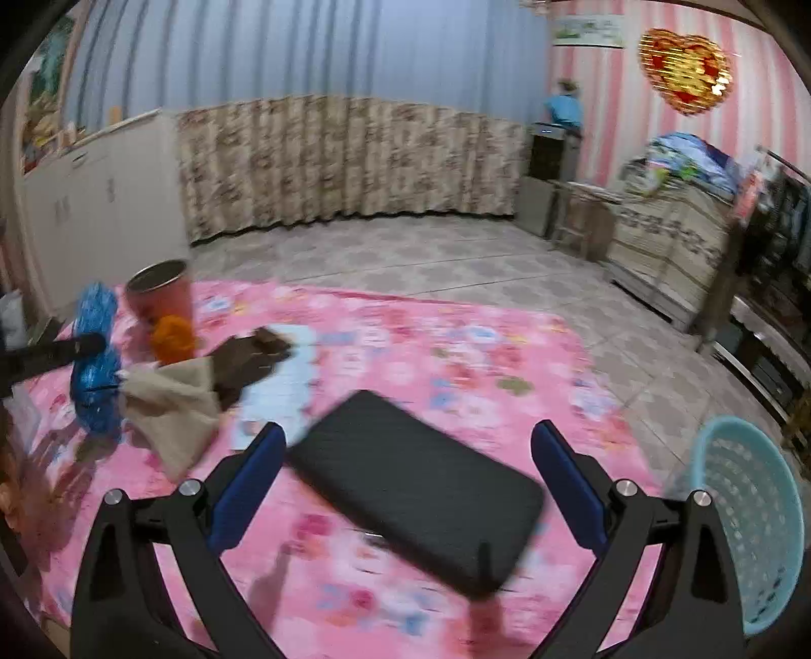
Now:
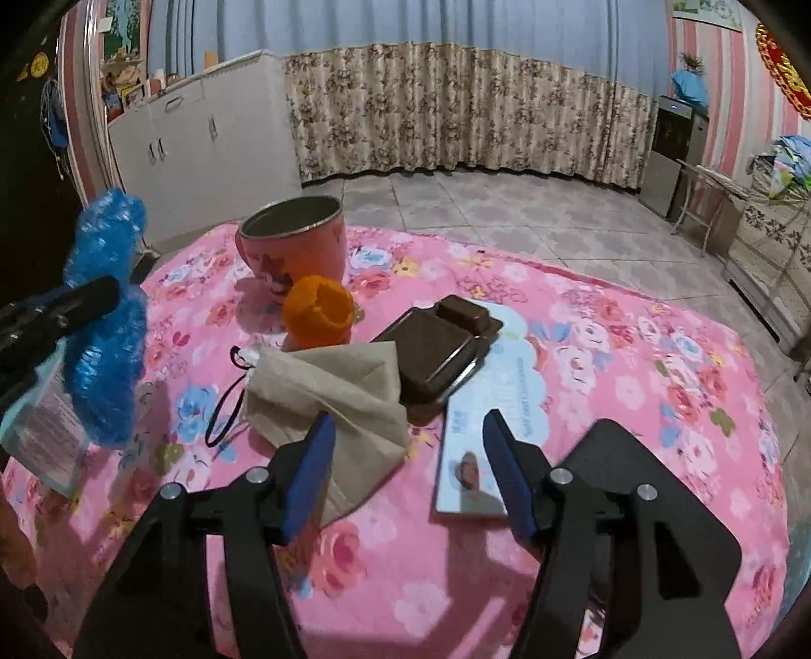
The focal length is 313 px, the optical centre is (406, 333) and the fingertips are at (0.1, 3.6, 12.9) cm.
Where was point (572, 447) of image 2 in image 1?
[332, 410]
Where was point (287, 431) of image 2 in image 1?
[150, 419]
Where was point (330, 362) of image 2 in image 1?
[173, 370]
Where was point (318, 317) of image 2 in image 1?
[170, 343]
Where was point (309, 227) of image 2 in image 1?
[167, 282]
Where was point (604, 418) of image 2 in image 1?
[360, 390]
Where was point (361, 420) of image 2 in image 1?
[189, 403]
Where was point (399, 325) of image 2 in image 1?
[221, 347]
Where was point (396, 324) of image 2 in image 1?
[219, 346]
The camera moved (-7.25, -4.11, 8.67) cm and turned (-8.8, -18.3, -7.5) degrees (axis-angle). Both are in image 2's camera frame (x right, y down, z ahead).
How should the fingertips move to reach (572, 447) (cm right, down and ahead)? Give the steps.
Match in image 1: (332, 410)
Lens distortion: too large to triangulate
Depth by eye: about 13.5 cm
Right of the camera: about 8.4 cm
Down from the camera: about 5.8 cm
Offset = (right, down, depth) - fingertips = (8.4, 5.8, 13.5) - (0.1, 3.6, 12.9) = (8.3, 2.2, 0.6) cm
Would the fingertips close on that exact spot? no
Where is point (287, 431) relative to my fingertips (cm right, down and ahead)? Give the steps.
Match in image 1: (150, 419)
Lens distortion: large, but it mostly cancels out here
With the camera's turn undone = (150, 419) rotated by (8.8, 18.3, 7.5) degrees = (285, 337)
Disparity in y = 337 - 431 = -94 px
Pixels from centre = 337 - 333 = 4 px
Depth = (focal length * move down - pixels from centre * move ahead) / disparity = (313 * (-4.11) - 4 * 8.67) / (-94) = (-1286.43 - 34.68) / (-94) = -1321.11 / (-94) = 14.1 cm
Right of the camera: about -5.9 cm
Down from the camera: about 4.8 cm
Offset = (right, down, depth) - fingertips = (-5.9, 4.8, 14.1) - (0.1, 3.6, 12.9) = (-6.0, 1.2, 1.2) cm
Would the fingertips close on that exact spot? no
